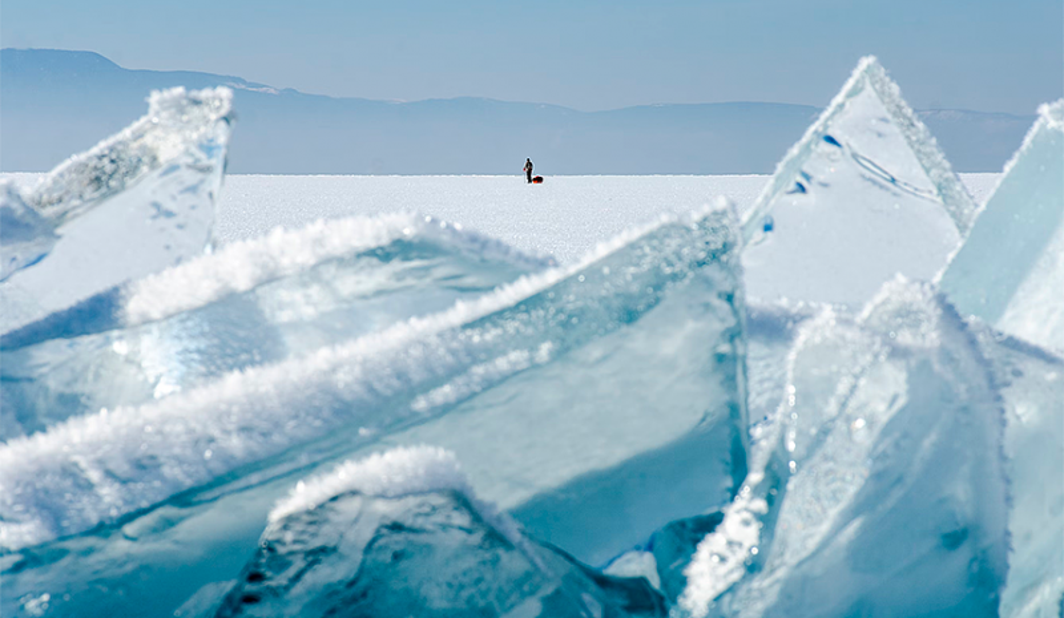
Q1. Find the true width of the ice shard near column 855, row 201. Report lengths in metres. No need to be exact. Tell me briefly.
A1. It's about 0.5 m across.

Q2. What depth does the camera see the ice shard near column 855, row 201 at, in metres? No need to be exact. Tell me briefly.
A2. It's roughly 2.5 m from the lens.

